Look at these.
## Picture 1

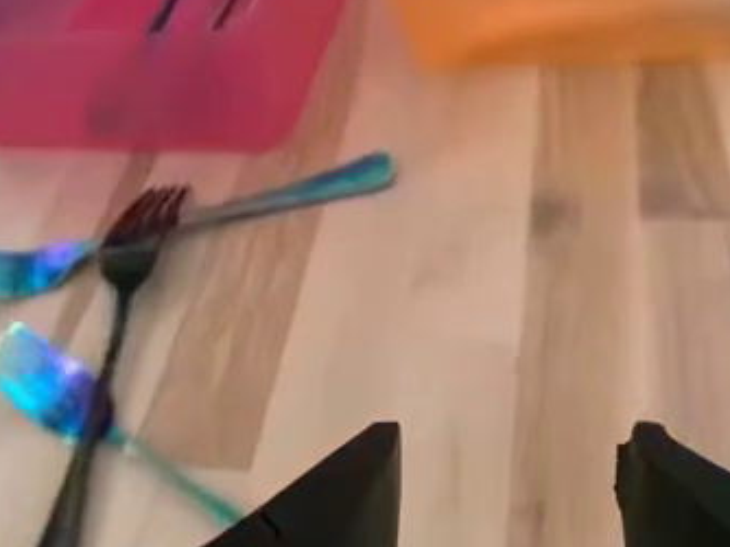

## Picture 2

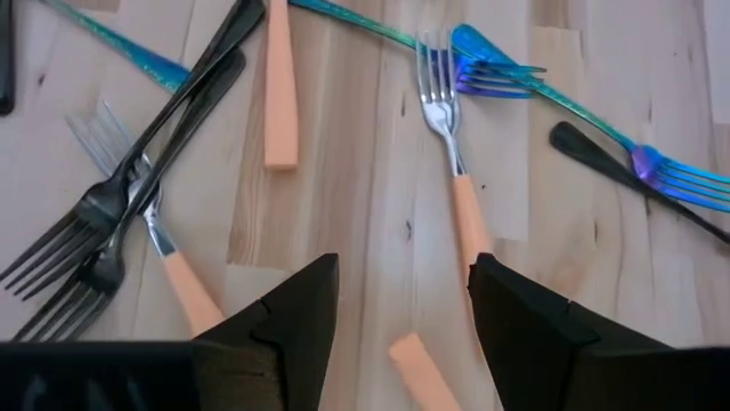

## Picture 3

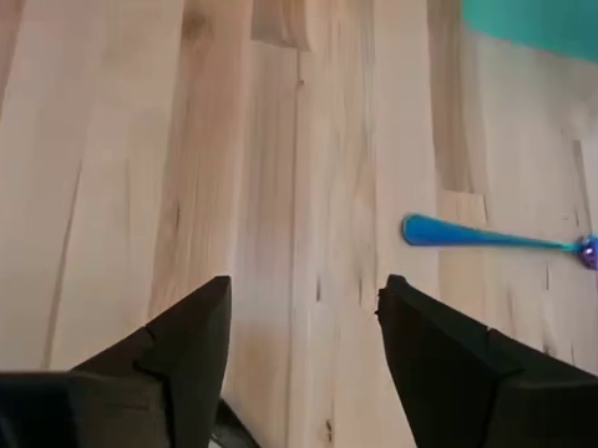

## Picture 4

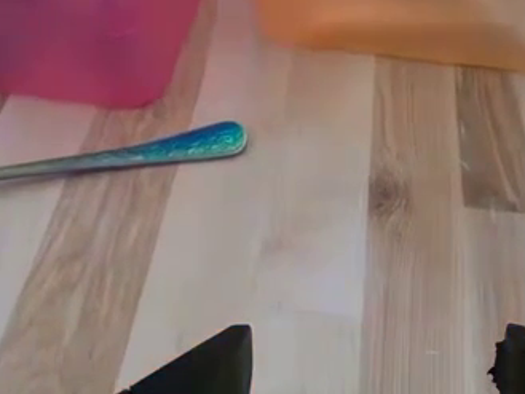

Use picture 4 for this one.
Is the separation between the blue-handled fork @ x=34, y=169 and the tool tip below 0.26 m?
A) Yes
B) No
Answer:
A
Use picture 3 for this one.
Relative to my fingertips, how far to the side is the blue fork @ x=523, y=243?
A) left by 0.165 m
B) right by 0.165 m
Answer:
B
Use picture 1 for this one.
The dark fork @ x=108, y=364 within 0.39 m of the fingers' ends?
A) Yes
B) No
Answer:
A
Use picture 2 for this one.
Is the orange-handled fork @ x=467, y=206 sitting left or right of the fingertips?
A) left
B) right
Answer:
B
